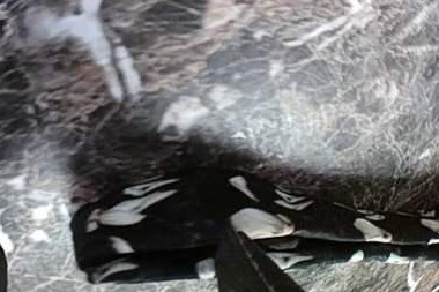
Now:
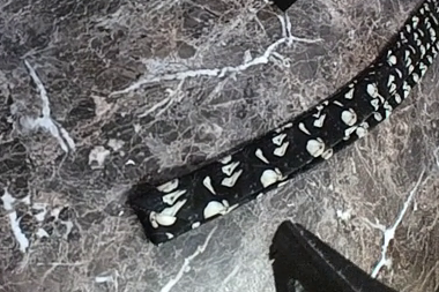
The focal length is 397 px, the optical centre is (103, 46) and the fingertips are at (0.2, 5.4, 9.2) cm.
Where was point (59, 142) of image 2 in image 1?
[107, 78]
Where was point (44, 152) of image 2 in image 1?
[69, 97]
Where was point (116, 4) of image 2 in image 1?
out of view
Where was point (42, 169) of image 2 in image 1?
[58, 129]
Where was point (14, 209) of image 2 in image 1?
out of view
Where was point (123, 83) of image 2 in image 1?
out of view
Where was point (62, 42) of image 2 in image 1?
out of view
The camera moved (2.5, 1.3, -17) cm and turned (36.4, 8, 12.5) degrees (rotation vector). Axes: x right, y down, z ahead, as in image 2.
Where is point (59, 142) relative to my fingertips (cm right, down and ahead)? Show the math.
In image 1: (107, 78)
Lens distortion: small
Without the rotation = (107, 78) rotated by (-36.4, -8, -12.5) degrees = (86, 396)
Disparity in y = 396 − 142 = 254 px
Pixels from centre = 396 − 46 = 350 px
Depth = (focal length × move down − pixels from centre × move ahead) ÷ disparity = (397 × 1.3 − 350 × (-17)) ÷ 254 = (516.1 − (-5950)) ÷ 254 = 6466.1 ÷ 254 = 25.5 cm
Right of the camera ≈ -2.9 cm
Down from the camera ≈ 6.3 cm
From the fingertips = (right, down, depth) − fingertips = (-2.9, 6.3, 25.5) − (0.2, 5.4, 9.2) = (-3.1, 0.9, 16.3) cm
Between the fingers? no
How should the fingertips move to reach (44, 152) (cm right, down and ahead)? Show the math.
In image 1: (69, 97)
Lens distortion: small
Without the rotation = (69, 97) rotated by (-36.4, -8, -12.5) degrees = (39, 448)
Disparity in y = 448 − 152 = 296 px
Pixels from centre = 448 − 46 = 402 px
Depth = (focal length × move down − pixels from centre × move ahead) ÷ disparity = (397 × 1.3 − 402 × (-17)) ÷ 296 = (516.1 − (-6834)) ÷ 296 = 7350.1 ÷ 296 = 24.8 cm
Right of the camera ≈ -3.8 cm
Down from the camera ≈ 6.8 cm
From the fingertips = (right, down, depth) − fingertips = (-3.8, 6.8, 24.8) − (0.2, 5.4, 9.2) = (-4.0, 1.4, 15.6) cm
Between the fingers? no
